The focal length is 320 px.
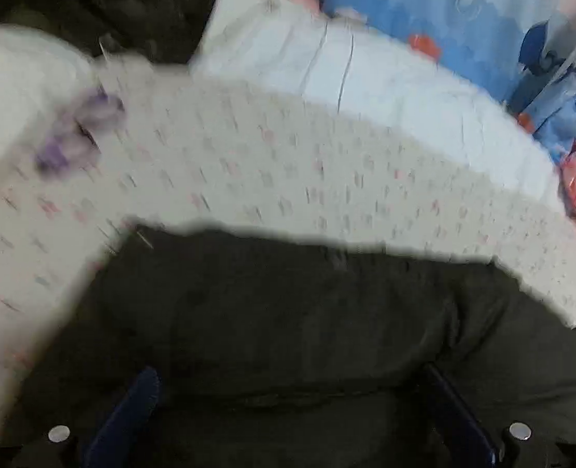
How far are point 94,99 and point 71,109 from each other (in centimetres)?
3.0

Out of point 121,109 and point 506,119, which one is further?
point 506,119

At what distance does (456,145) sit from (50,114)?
594mm

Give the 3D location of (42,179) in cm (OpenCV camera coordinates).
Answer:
(-19.1, -5.0, 19.1)

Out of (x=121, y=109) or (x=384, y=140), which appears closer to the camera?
(x=121, y=109)

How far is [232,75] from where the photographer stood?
39.2 centimetres

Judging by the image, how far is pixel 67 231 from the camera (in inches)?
6.99

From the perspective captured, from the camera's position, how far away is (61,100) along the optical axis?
0.240 meters

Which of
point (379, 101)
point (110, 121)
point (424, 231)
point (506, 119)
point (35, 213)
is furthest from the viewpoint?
point (506, 119)

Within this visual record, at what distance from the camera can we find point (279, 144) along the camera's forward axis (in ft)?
1.100

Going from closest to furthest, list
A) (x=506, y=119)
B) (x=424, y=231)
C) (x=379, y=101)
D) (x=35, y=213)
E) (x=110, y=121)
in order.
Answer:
(x=35, y=213) < (x=110, y=121) < (x=424, y=231) < (x=379, y=101) < (x=506, y=119)

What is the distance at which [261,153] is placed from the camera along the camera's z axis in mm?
314

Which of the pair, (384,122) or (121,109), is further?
(384,122)

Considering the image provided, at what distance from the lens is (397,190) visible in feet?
1.203

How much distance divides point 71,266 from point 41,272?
0.071 ft

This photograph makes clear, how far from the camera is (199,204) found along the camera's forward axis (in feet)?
0.794

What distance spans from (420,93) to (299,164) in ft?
1.268

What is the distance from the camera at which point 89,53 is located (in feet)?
0.966

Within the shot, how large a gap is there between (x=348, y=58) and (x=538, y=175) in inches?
20.93

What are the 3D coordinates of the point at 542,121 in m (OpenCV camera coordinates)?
(0.760, -0.374, 0.686)

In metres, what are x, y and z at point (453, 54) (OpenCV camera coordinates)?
(0.451, -0.518, 0.695)

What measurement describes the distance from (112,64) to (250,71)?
189 millimetres

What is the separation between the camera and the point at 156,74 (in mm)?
343
